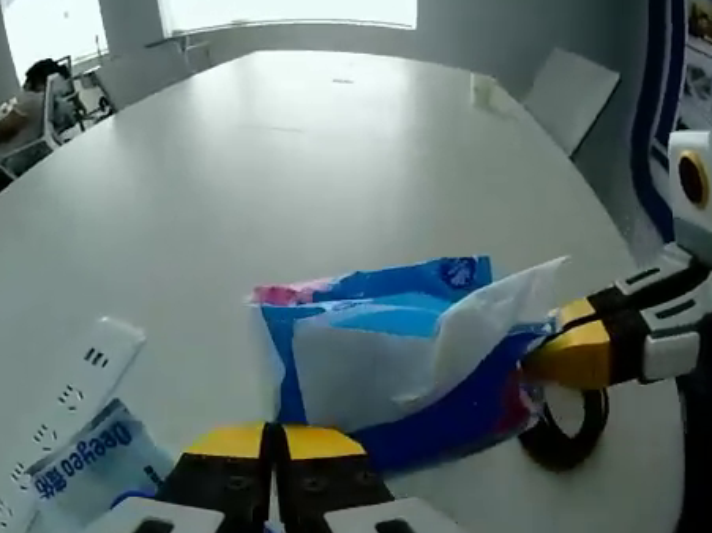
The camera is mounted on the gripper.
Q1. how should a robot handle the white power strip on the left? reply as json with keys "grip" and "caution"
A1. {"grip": "hold it across its narrow sides", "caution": "don't poke the sockets or tug on any cord"}

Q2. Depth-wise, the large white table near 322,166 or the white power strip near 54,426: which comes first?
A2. the white power strip

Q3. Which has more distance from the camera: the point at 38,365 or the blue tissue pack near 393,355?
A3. the point at 38,365

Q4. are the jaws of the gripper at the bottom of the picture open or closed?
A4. closed together

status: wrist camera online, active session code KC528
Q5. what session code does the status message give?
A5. KC528

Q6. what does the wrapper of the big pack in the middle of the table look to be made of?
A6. it looks like thin, flexible printed plastic.

